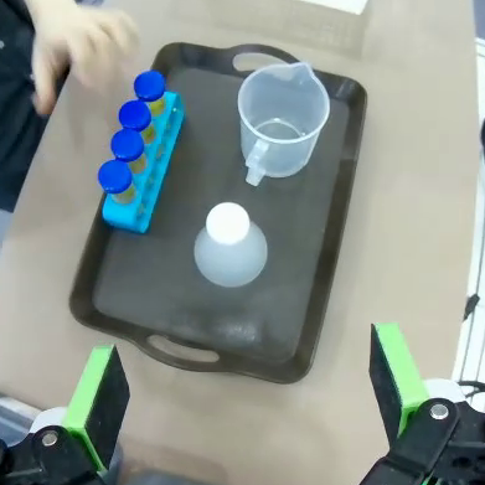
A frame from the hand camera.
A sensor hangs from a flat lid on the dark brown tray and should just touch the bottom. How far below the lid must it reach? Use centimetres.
2.7 centimetres

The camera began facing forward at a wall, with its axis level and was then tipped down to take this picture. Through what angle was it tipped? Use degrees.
78 degrees

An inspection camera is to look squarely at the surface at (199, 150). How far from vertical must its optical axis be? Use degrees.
1 degree

